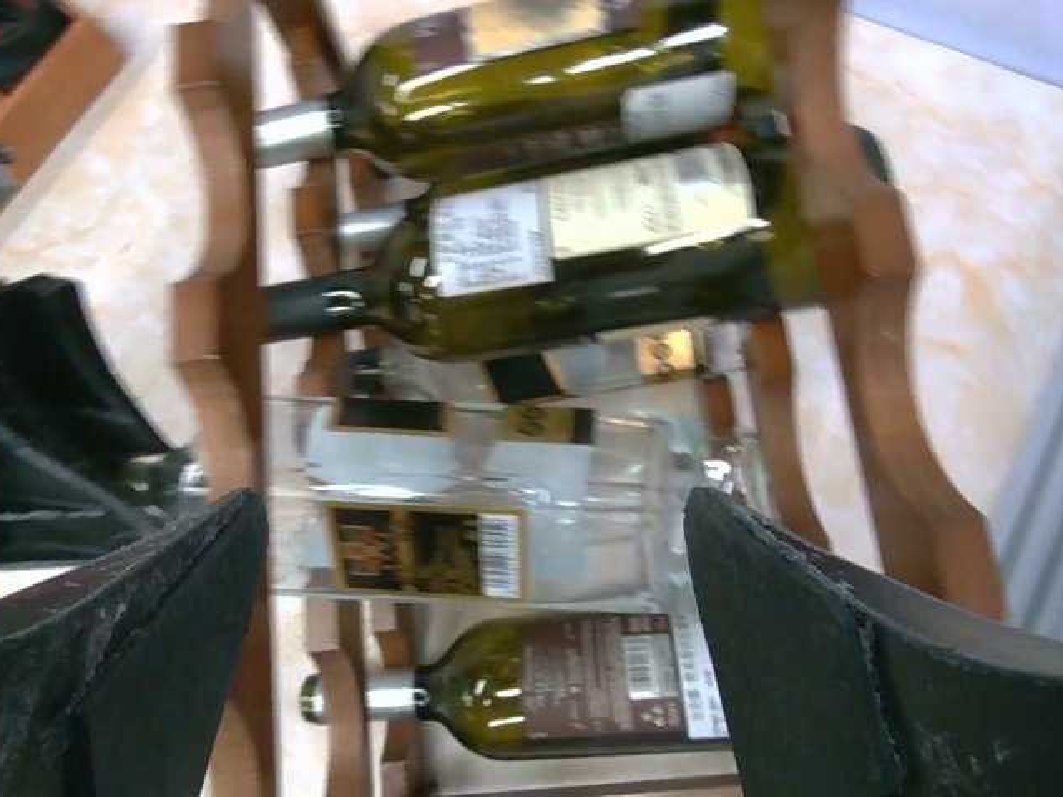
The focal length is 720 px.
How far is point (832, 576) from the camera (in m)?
0.097
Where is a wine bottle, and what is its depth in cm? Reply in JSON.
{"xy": [487, 502], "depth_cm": 25.1}
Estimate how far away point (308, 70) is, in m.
0.367
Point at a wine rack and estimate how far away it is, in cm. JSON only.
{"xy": [932, 535], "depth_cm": 18.0}
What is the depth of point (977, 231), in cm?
46.8
